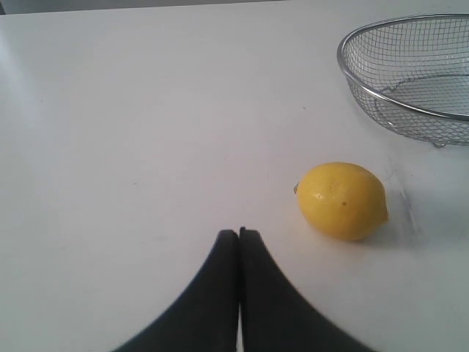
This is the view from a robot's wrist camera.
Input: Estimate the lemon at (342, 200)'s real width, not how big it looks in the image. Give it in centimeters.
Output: roughly 5.7 centimeters
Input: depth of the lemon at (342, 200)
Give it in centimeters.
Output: Close to 23.6 centimeters.
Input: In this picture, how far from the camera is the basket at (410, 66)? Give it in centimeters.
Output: Somewhere near 44.1 centimeters.
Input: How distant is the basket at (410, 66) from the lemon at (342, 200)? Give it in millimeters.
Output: Best guess: 287 millimeters.
